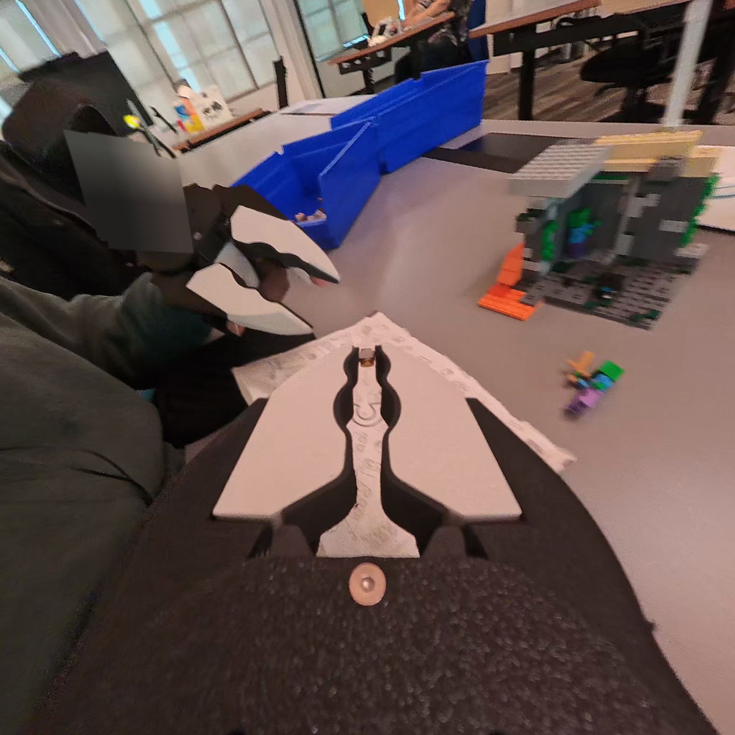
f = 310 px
1. Give me the depth of pixel x=371, y=530.
~18.3 cm
2. Give me the range from the camera to pixel x=544, y=196.
~24.7 cm
3. How far back from the lens is pixel x=330, y=470?
~7.2 cm
